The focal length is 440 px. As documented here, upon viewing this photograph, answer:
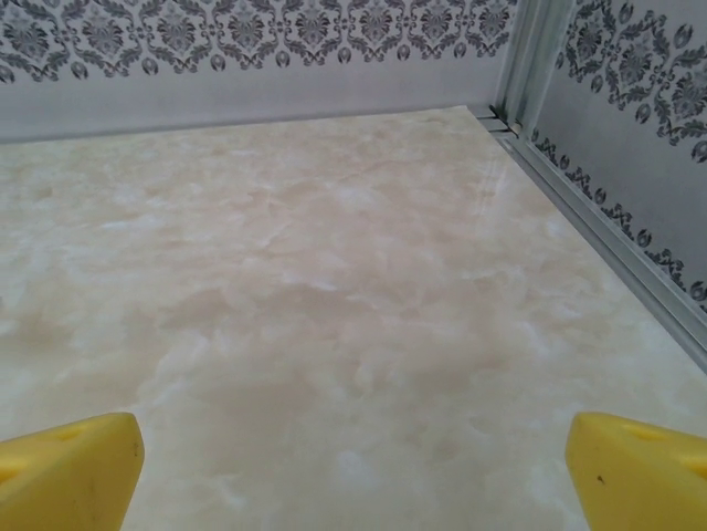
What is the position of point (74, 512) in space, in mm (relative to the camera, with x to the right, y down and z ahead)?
(-48, 41, 73)

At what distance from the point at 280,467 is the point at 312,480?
0.014 metres

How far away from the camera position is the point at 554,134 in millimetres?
451

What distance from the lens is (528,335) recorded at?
0.232 m

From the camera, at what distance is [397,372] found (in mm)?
212

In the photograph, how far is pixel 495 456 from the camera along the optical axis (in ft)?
0.608

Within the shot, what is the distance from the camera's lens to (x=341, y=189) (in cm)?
31.9

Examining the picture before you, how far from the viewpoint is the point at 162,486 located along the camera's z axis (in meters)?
0.170

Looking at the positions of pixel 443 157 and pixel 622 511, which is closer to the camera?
pixel 622 511

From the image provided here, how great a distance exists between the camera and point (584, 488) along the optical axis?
0.289 feet

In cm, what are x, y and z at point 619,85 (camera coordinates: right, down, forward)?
(22.4, -15.6, 36.4)

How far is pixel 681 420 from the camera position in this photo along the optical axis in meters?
0.201

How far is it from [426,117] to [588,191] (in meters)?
0.170

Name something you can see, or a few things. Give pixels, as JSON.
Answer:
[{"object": "aluminium rail", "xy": [597, 237]}]

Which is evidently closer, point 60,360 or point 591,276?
point 60,360

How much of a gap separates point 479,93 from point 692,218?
0.256 meters

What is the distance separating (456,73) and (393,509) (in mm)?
437

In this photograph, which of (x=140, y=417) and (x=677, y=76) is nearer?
(x=140, y=417)
